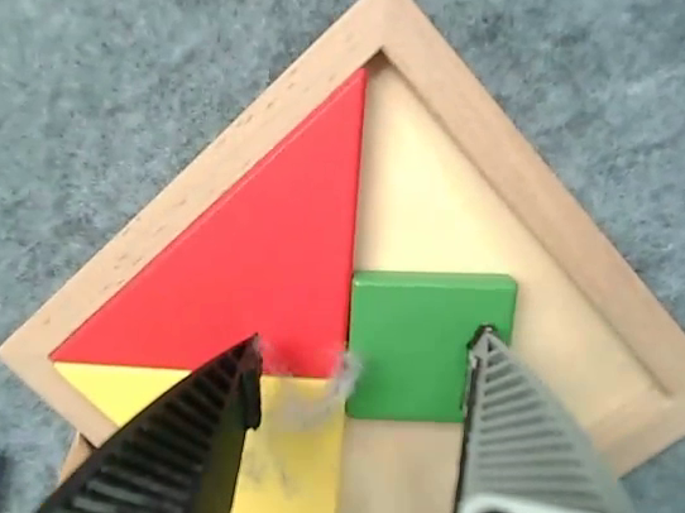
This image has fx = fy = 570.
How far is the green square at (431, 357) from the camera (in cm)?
13.1
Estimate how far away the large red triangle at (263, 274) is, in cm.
12.4
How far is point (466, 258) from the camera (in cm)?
12.6
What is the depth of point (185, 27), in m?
0.118
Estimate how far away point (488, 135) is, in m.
0.113
